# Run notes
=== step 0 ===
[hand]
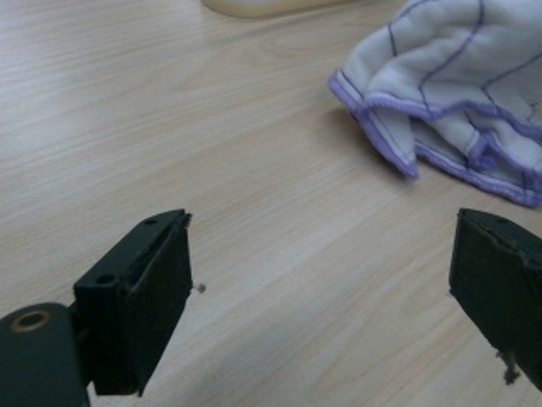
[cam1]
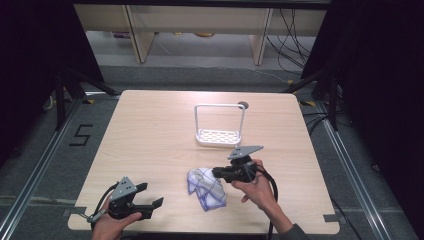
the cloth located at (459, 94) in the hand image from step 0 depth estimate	185 mm.
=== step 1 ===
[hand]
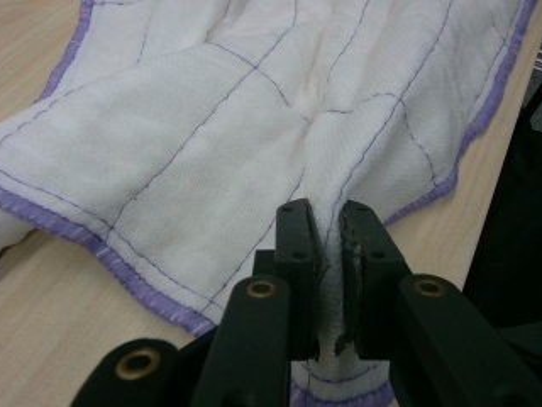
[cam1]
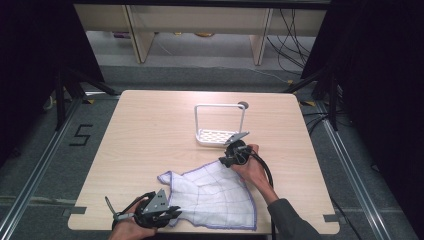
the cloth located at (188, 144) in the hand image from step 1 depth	132 mm.
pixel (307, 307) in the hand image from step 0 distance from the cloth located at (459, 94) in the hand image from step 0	134 mm.
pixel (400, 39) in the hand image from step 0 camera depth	178 mm.
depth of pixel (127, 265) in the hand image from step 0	70 mm.
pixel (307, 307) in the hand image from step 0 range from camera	147 mm.
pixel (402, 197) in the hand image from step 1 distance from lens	119 mm.
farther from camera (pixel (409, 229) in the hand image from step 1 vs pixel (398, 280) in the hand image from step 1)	Pixel (409, 229) in the hand image from step 1.
